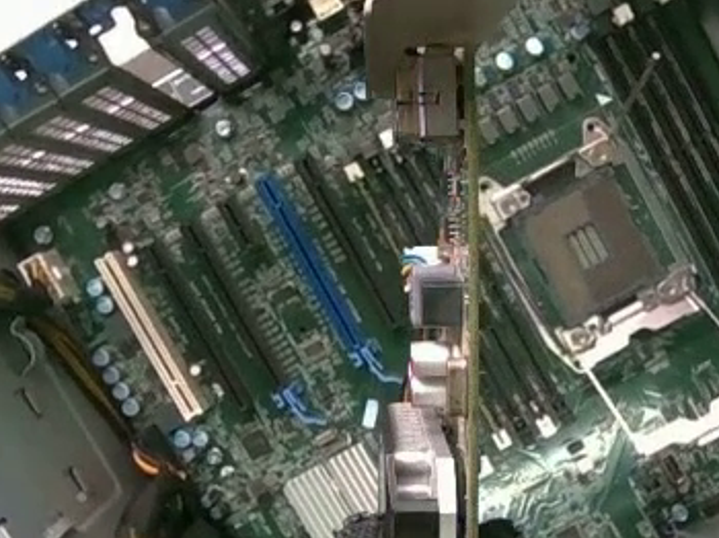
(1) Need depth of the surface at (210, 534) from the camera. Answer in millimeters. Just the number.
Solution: 359
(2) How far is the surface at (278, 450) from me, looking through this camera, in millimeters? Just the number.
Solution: 387
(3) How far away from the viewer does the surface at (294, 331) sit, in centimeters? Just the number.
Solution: 38.4
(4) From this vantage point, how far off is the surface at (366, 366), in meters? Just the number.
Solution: 0.379
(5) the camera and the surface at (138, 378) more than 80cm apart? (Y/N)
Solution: N
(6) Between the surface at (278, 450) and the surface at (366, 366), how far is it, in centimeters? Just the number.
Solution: 6.0
